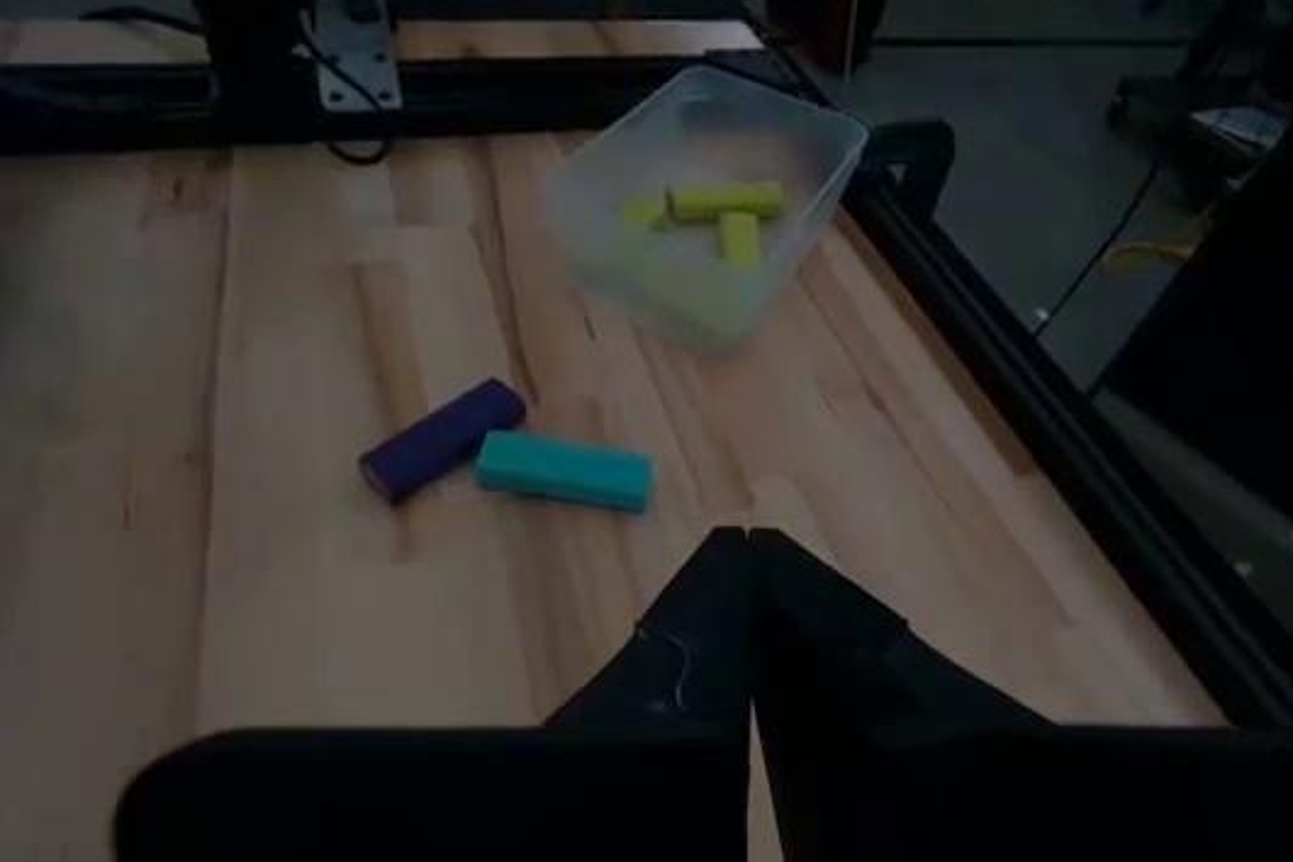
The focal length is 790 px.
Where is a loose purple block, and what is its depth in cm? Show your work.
Position in the image: (441, 441)
Edges: (369, 486), (518, 394)
Size in the image = √((518 - 369)² + (486 - 394)²) = 175 px
True size ≈ 7.8 cm
Distance from the camera = focal length × true size / size in the image = 790 × 7.8 / 175 = 35.2 cm
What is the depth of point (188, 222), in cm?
44.6
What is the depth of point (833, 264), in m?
0.496
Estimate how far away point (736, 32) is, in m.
0.710
